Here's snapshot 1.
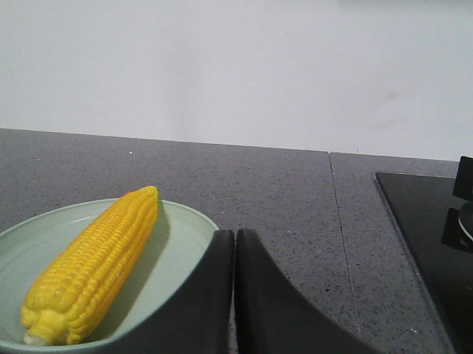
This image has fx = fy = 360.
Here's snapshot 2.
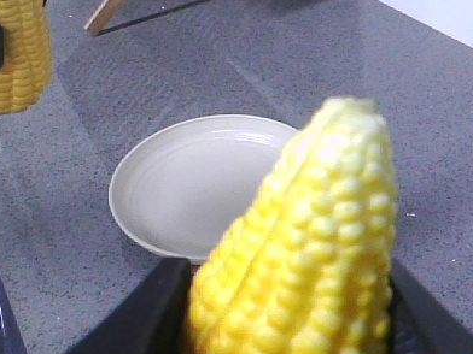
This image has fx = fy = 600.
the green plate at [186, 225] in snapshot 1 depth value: 13.8 inches
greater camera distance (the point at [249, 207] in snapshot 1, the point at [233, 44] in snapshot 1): the point at [233, 44] in snapshot 1
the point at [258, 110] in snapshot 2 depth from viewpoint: 27.7 inches
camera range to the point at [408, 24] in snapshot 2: 32.9 inches
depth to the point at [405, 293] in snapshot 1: 11.2 inches
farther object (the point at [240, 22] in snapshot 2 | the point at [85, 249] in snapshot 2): the point at [240, 22] in snapshot 2
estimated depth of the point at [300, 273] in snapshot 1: 12.0 inches
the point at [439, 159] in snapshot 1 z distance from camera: 24.1 inches
